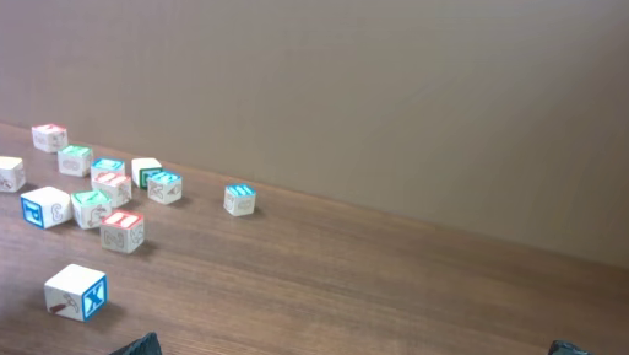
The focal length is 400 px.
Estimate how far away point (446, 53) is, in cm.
54.7
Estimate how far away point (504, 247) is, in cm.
63.0
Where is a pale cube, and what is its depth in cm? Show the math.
Location: (77, 288)
Opposite edges: (69, 317), (83, 267)
Size in pixels = sqrt((83 - 69)^2 + (317 - 267)^2) = 52 px
True size ≈ 3.9 cm
Distance = focal length * true size / size in pixels = 400 * 3.9 / 52 = 30.0 cm
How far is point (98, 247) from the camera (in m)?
0.398
